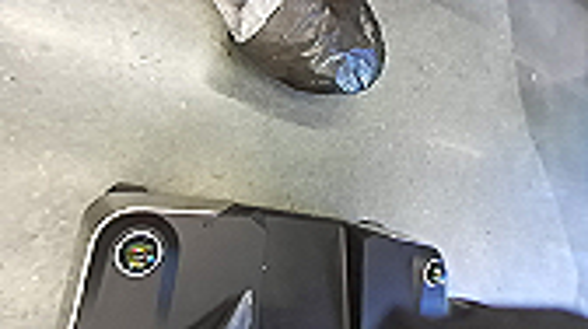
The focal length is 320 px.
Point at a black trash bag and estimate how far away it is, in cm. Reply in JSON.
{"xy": [309, 40], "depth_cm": 62.0}
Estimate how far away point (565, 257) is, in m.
1.519
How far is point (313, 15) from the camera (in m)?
0.602
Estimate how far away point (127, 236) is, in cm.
38.3
